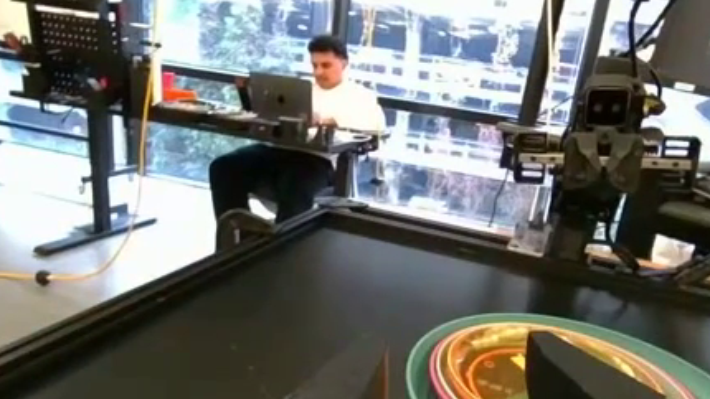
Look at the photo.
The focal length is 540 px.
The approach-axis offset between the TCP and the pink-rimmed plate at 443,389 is 219 millimetres.
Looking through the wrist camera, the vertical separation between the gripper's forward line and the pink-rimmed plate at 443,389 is 155 millimetres down.
